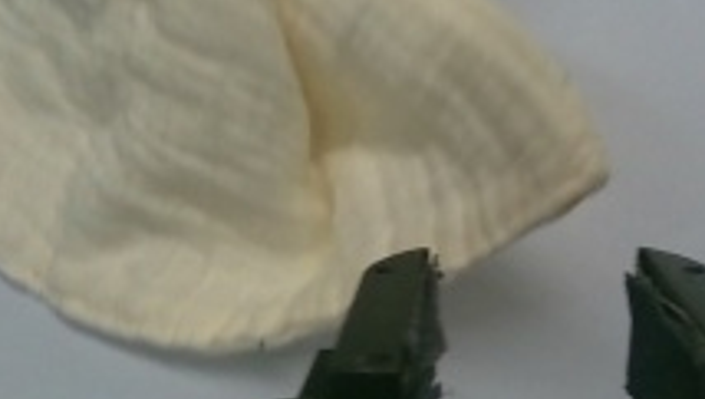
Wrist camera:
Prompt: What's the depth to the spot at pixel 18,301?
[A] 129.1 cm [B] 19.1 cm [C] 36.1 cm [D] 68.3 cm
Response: B

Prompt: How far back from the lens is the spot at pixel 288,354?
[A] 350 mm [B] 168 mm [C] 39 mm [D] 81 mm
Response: B

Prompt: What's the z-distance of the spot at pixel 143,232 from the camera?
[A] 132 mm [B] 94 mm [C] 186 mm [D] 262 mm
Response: C

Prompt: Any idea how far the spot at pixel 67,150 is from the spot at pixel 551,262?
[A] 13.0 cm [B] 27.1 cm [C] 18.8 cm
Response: A

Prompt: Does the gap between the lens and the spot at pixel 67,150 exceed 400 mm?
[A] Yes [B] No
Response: B

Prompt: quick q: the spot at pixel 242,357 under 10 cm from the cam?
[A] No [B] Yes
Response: A

